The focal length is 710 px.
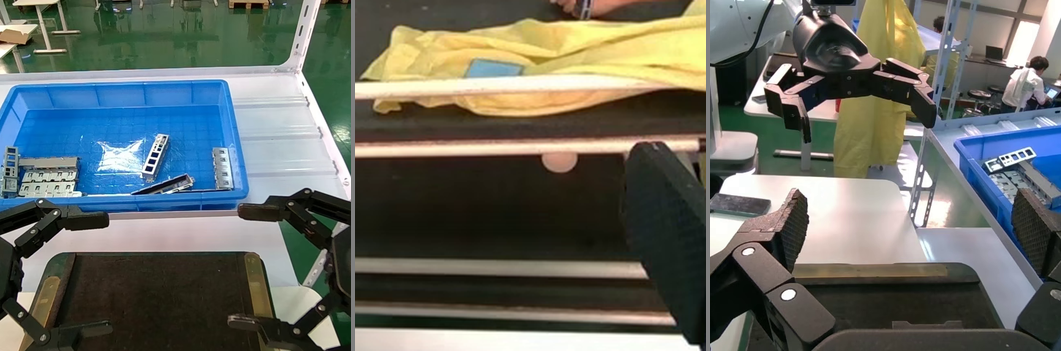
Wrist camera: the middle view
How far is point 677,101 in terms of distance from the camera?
116.5cm

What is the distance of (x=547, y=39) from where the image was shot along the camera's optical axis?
1.256 meters

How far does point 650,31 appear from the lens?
45.38 inches

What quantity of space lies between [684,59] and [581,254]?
0.503 meters

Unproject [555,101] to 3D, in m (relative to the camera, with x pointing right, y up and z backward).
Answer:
(0.034, 0.117, -1.149)

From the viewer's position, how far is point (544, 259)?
143.7 centimetres

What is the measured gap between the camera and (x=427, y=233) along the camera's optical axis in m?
1.474

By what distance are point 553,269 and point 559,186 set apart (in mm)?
283

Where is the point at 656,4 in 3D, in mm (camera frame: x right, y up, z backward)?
(220, 315, -1365)

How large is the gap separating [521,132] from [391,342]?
0.472 meters

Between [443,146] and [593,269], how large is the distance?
1.329 feet

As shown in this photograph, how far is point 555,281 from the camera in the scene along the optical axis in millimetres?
1419

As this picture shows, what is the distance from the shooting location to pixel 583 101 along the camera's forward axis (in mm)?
1155

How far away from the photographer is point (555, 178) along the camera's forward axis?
1652mm

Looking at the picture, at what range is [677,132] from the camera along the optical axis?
1146mm

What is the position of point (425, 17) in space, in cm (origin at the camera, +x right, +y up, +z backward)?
(-22.1, 33.5, -147.8)
